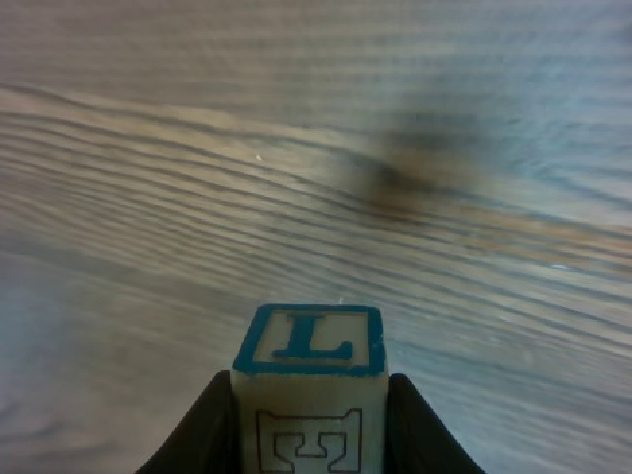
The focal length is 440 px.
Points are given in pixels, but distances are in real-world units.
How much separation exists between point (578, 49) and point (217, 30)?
0.134m

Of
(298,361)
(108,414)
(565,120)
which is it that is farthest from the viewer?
(108,414)

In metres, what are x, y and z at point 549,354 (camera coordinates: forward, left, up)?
(0.157, -0.085, -0.043)

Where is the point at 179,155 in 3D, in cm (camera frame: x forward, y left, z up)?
(18.9, 5.8, 3.5)

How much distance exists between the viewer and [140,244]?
0.200 m

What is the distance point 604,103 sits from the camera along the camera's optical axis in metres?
0.142

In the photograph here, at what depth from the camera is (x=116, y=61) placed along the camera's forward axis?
0.192 metres

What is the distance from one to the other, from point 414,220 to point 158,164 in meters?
0.113

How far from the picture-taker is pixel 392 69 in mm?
160

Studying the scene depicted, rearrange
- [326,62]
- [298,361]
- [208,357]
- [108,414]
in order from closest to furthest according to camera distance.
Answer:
[298,361], [326,62], [208,357], [108,414]

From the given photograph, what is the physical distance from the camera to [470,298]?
16.2 centimetres

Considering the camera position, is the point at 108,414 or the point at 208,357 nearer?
the point at 208,357

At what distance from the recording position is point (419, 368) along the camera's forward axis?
171 millimetres

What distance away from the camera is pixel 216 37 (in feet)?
0.583

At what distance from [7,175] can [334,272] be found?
0.171m

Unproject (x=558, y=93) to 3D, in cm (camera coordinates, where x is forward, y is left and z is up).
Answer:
(14.5, -8.2, 4.9)

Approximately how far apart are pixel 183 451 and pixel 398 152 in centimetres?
12.8

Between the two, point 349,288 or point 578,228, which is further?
point 349,288

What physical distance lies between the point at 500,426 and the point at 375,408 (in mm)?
114

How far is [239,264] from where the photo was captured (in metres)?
0.187

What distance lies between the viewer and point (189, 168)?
18.8 cm

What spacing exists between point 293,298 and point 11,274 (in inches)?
5.96

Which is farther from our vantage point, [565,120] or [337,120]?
[337,120]
